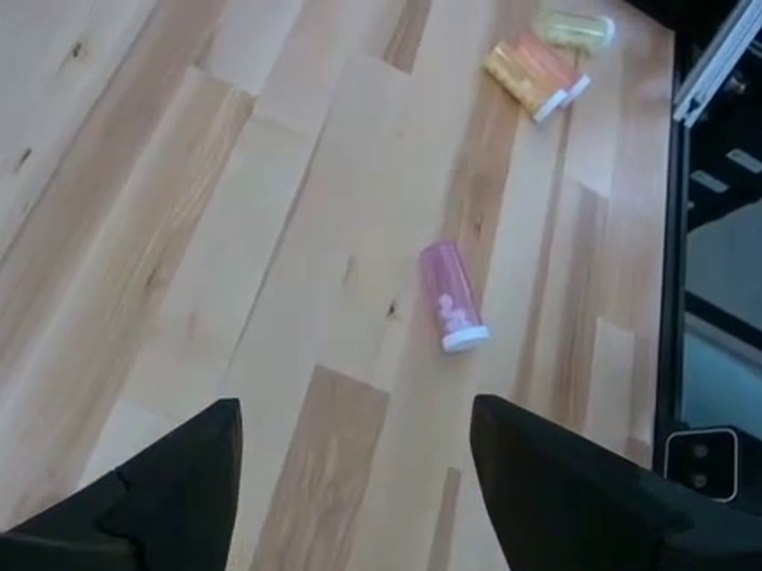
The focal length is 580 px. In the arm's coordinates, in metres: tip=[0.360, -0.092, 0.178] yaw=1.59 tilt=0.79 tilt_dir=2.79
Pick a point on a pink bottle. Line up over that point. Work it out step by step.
Pink bottle: pixel (465, 333)
Spot straight below the gripper: (192, 495)
Offset right in the image ≈ 0.143 m
Offset up in the image ≈ 0.090 m
Image right, in the arm's axes = (cos(yaw), sin(yaw)) = (cos(1.59), sin(1.59)) = (-0.019, 1.000)
Image up, in the arm's axes = (-sin(yaw), cos(yaw)) = (-1.000, -0.019)
Move = offset right · image right + offset up · image up = 0.143 · (-0.019, 1.000) + 0.090 · (-1.000, -0.019) = (-0.093, 0.141) m
Goal = tip + move = (0.360, -0.092) + (-0.093, 0.141) = (0.267, 0.049) m
Length of the move = √((-0.093)² + 0.141²) = 0.169 m
Already lined up (within 0.02 m)? 0.169 ≥ 0.02, so no
